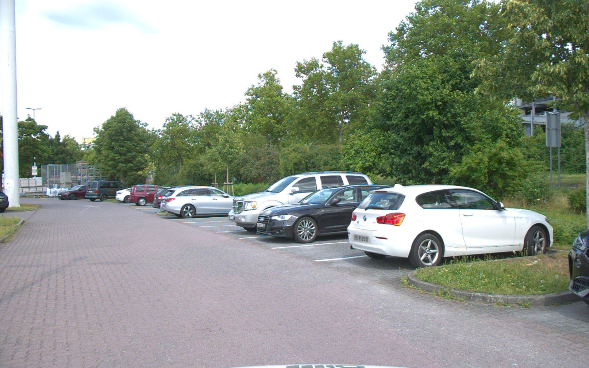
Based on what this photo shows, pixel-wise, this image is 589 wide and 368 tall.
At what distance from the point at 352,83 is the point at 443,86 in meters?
25.3

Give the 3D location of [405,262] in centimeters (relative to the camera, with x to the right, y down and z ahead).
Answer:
(203, 149, 947)

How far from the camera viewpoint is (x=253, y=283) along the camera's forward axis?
7.84 metres

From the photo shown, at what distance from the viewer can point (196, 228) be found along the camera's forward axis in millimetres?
18549

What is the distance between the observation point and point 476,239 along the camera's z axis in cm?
912

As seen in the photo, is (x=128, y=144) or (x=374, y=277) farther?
(x=128, y=144)

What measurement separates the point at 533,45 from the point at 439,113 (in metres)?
12.8

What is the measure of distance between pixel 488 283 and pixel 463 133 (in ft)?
45.7

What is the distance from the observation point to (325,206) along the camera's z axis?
1324 cm

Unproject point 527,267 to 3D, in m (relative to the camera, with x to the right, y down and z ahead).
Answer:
(3.32, 1.20, 7.19)

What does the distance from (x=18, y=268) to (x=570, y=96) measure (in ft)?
33.7

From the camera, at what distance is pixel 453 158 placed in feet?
64.0

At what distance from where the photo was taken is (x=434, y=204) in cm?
1001

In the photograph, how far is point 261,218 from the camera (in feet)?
44.2

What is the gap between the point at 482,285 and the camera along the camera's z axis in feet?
22.0

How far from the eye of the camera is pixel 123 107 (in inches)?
2312

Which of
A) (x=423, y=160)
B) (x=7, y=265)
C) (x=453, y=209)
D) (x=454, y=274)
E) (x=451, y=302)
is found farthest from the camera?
(x=423, y=160)

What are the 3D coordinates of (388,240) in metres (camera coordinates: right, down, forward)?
(1.54, 0.98, 8.59)

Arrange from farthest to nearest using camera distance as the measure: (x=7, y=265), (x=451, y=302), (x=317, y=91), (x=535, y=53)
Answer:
(x=317, y=91)
(x=7, y=265)
(x=535, y=53)
(x=451, y=302)

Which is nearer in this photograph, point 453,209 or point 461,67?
point 453,209

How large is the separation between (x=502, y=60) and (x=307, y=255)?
17.7ft

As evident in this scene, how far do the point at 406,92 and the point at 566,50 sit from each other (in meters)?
13.7

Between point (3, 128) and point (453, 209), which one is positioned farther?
point (3, 128)
